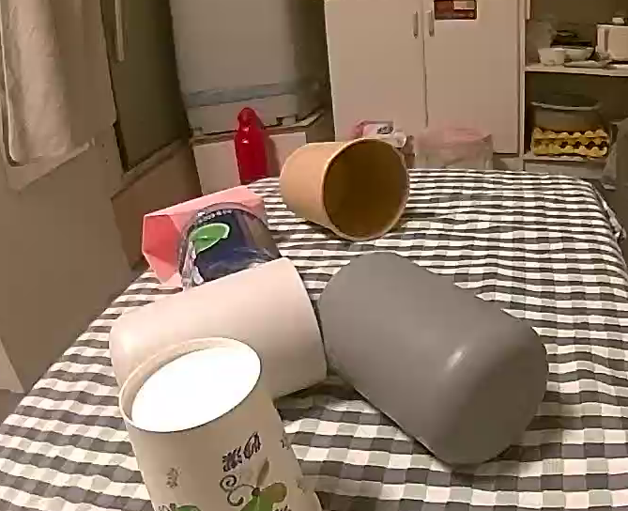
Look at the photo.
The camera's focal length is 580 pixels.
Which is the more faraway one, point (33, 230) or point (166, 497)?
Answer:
point (33, 230)
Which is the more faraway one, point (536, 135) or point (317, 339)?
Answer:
point (536, 135)
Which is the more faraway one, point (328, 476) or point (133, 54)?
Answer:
point (133, 54)
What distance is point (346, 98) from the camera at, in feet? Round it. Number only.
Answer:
7
